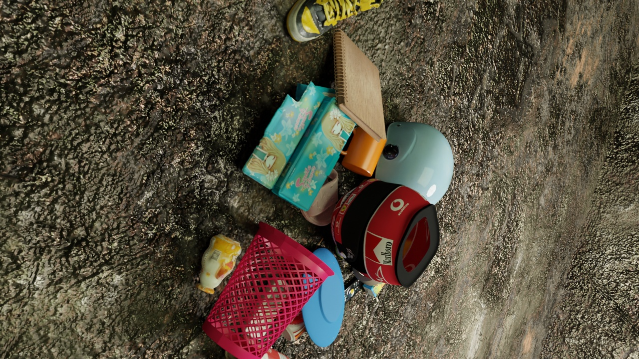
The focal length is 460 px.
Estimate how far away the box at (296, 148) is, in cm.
90.9
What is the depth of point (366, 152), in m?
1.05
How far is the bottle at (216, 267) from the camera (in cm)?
87.0
